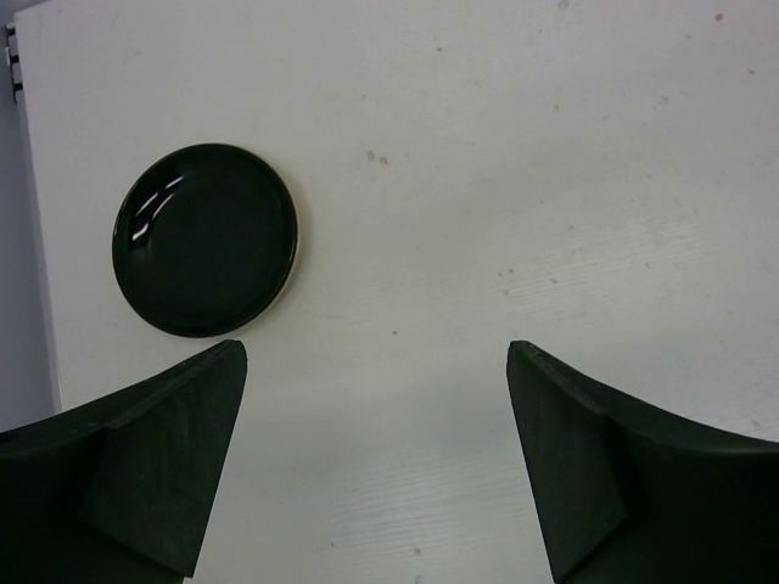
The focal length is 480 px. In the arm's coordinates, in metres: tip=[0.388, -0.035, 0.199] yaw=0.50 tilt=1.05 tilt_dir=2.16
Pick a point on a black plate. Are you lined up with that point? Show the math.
Black plate: pixel (207, 224)
Where the gripper would land if it went straight down: (431, 363)
Offset right in the picture ≈ -0.173 m
Offset up in the picture ≈ 0.109 m
Picture right, in the arm's axes = (cos(yaw), sin(yaw)) = (cos(0.50), sin(0.50)) = (0.878, 0.479)
Picture up, in the arm's axes = (-sin(yaw), cos(yaw)) = (-0.479, 0.878)
Move = offset right × picture right + offset up × picture up = -0.173 × (0.878, 0.479) + 0.109 × (-0.479, 0.878) = (-0.204, 0.013) m
Target = tip + move = (0.388, -0.035) + (-0.204, 0.013) = (0.184, -0.022) m
Length of the move = √((-0.204)² + 0.013²) = 0.204 m
Lined up (within 0.02 m)? 0.204 ≥ 0.02, so no
